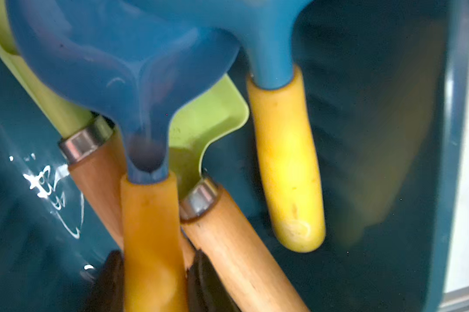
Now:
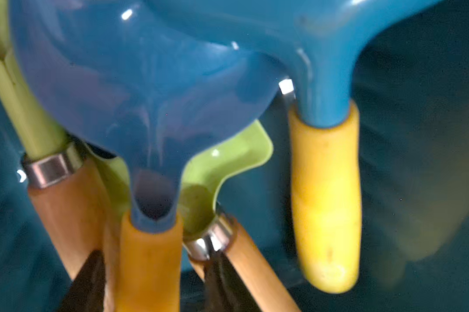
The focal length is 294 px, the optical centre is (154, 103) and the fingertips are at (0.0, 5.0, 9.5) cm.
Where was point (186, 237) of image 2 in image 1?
[180, 198]
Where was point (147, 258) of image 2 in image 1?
[144, 207]
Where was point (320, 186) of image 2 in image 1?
[277, 142]
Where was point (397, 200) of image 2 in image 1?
[353, 167]
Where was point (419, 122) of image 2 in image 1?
[358, 92]
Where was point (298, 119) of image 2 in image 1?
[252, 84]
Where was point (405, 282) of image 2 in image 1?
[365, 246]
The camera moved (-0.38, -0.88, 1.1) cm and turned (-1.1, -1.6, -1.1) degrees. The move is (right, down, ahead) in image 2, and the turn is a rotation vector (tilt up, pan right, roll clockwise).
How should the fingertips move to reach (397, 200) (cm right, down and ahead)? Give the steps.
In image 1: (353, 167)
Lens distortion: small
Without the rotation = (353, 167) rotated by (1.1, 1.6, 1.1) degrees = (363, 166)
Parallax in x = 363 - 397 = -34 px
Pixels from centre = 363 - 154 = 209 px
Depth = (focal length * move right - pixels from centre * move ahead) / parallax = (294 * (-0.38) - 209 * 1.1) / (-34) = (-111.72 - 229.9) / (-34) = -341.62 / (-34) = 10.0 cm
Right of the camera = (x - centre x) * depth / focal length = (397 - 154) * 10.0 / 294 = 8.3 cm
Down from the camera = (y - centre y) * depth / focal length = (200 - 103) * 10.0 / 294 = 3.3 cm
From the fingertips = (right, down, depth) - fingertips = (8.3, 3.3, 10.0) - (0.0, 5.0, 9.5) = (8.3, -1.7, 0.5) cm
Would the fingertips close on that exact spot? no
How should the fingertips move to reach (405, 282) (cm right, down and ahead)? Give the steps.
In image 1: (365, 246)
Lens distortion: small
Without the rotation = (365, 246) rotated by (1.1, 1.6, 1.1) degrees = (373, 246)
Parallax in y = 246 - 282 = -36 px
Pixels from centre = 246 - 103 = 143 px
Depth = (focal length * move down - pixels from centre * move ahead) / parallax = (294 * (-0.88) - 143 * 1.1) / (-36) = (-258.72 - 157.3) / (-36) = -416.02 / (-36) = 11.6 cm
Right of the camera ~ 10.0 cm
Down from the camera ~ 6.7 cm
From the fingertips = (right, down, depth) - fingertips = (10.0, 6.7, 11.6) - (0.0, 5.0, 9.5) = (10.0, 1.7, 2.1) cm
Would the fingertips close on that exact spot? no
